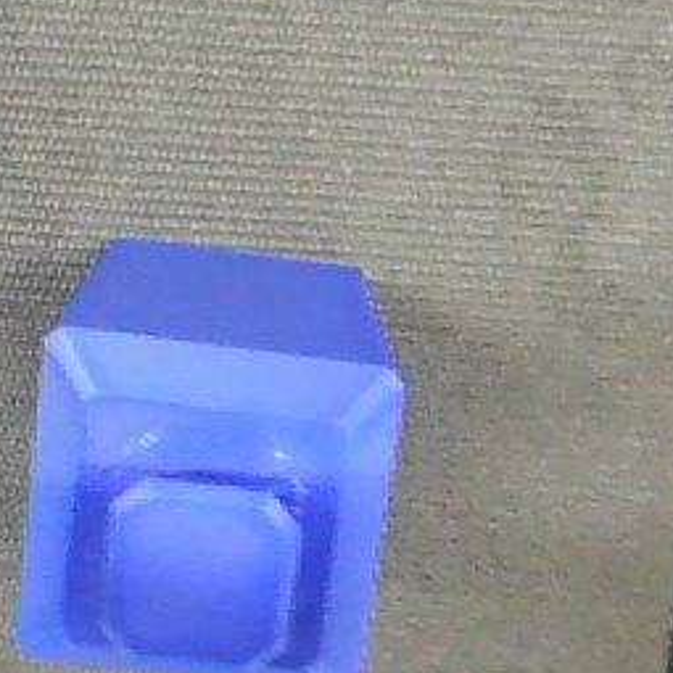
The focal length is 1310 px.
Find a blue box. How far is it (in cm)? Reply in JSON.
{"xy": [217, 386], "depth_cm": 16.2}
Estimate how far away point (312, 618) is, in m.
0.167
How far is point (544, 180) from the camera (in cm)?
22.9
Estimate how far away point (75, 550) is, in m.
0.165
